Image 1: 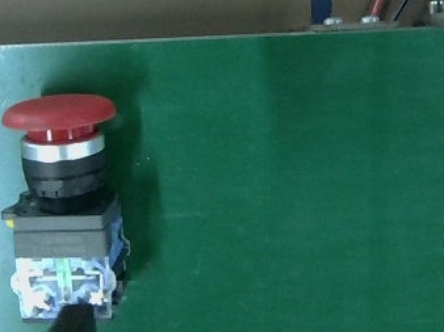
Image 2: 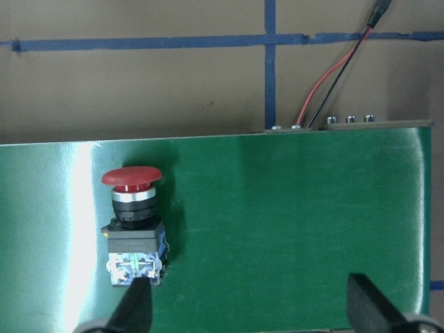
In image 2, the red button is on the left.
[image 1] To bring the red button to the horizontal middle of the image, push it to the right.
